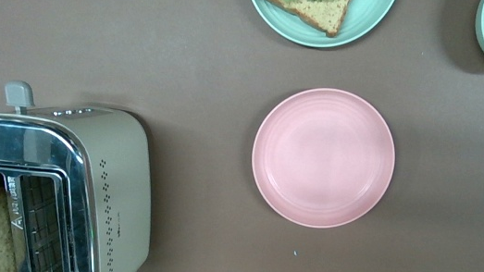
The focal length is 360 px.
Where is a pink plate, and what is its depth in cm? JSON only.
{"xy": [324, 149], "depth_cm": 52.1}
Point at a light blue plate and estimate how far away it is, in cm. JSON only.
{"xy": [371, 3], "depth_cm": 45.9}
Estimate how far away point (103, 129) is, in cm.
41.0
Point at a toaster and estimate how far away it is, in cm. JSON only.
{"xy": [70, 166], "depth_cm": 35.5}
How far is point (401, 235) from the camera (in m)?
0.552
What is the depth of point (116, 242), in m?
0.433
